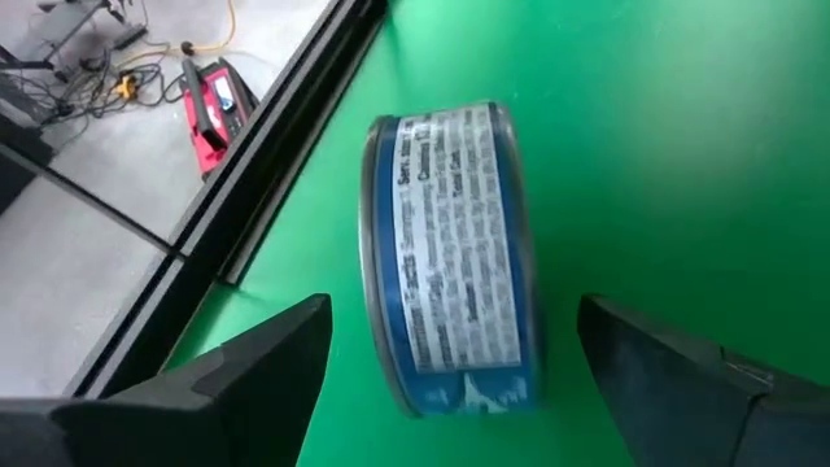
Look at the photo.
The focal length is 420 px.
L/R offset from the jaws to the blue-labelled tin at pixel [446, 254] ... left by 4 millimetres
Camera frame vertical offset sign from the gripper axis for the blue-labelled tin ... up
